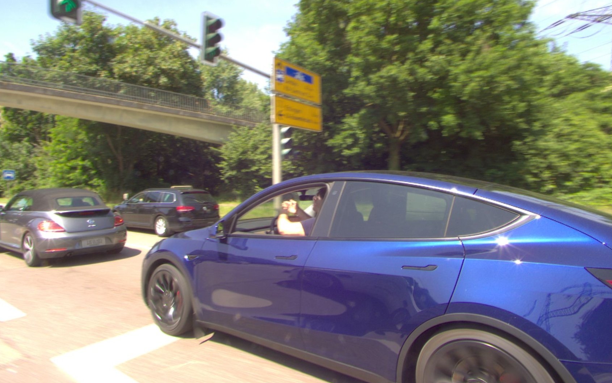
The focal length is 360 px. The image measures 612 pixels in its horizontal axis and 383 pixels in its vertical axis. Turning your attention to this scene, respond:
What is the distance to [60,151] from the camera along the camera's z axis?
28959mm

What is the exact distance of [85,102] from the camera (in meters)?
19.0

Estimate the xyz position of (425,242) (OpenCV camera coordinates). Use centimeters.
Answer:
(122, 50, 370)

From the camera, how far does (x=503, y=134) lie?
60.3 feet

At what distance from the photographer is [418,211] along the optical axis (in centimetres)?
375

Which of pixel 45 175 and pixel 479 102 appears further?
pixel 45 175

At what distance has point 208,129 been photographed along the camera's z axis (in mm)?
23522

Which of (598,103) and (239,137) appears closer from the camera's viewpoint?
(598,103)

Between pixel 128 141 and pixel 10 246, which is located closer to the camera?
pixel 10 246

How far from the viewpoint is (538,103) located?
19161 mm

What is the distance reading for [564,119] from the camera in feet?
57.0

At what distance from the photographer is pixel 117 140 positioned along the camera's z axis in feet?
84.0

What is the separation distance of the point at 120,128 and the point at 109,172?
12.2 feet

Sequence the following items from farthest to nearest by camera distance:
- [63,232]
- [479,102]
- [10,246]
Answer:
[479,102]
[10,246]
[63,232]

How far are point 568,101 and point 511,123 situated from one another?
5.41 m

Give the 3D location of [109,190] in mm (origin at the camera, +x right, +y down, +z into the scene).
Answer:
(-15749, -105, 27895)

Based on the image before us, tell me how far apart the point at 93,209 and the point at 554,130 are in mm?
19258

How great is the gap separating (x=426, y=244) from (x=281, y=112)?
10.1 m

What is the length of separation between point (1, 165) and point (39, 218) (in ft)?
135

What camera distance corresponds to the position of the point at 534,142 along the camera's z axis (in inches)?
681

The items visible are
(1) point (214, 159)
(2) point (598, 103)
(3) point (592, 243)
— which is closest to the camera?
(3) point (592, 243)

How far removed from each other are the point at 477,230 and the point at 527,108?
1788cm

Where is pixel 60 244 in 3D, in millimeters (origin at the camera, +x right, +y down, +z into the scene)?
(-4453, 924, 6273)
